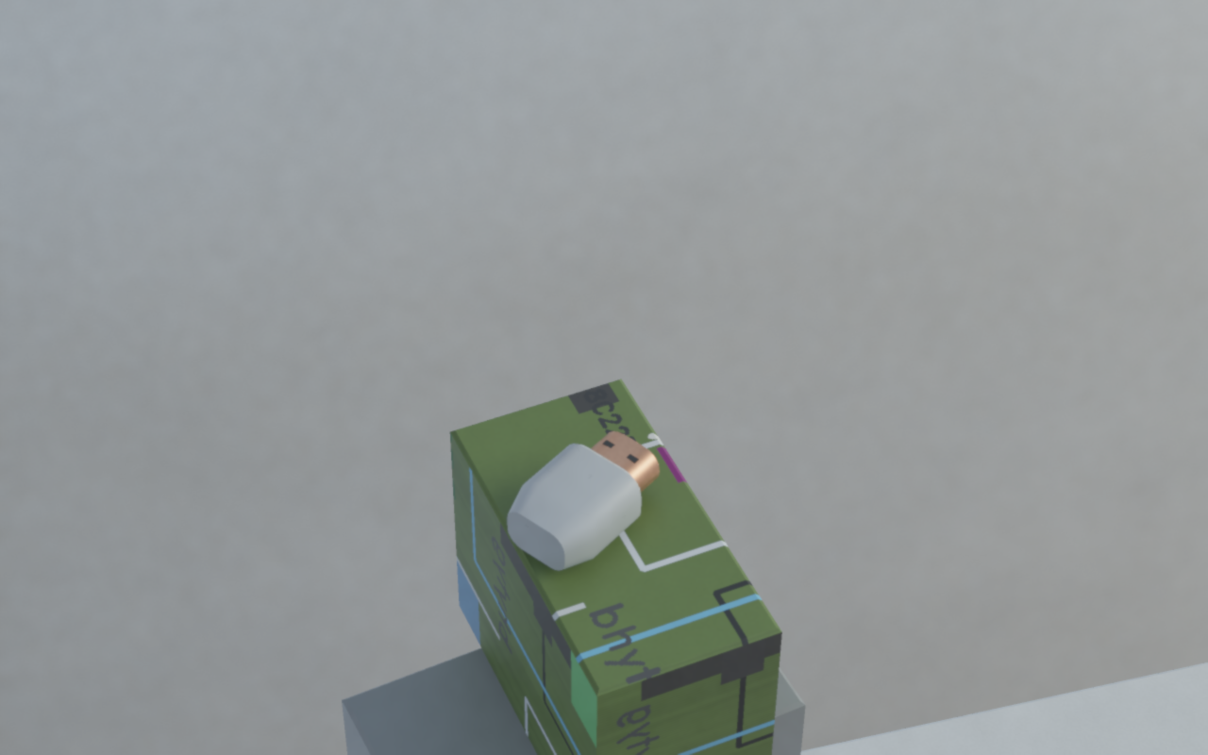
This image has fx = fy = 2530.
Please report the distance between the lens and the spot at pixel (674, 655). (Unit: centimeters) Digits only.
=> 42.3
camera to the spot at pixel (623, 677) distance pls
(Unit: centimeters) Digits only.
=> 42.0
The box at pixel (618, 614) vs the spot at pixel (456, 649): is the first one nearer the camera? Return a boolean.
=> true
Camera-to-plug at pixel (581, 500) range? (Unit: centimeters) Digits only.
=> 43.2
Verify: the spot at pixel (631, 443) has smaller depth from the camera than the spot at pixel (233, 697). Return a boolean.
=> true
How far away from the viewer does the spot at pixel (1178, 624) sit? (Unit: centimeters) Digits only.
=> 109.1
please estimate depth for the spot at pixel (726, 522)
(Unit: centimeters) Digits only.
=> 96.3
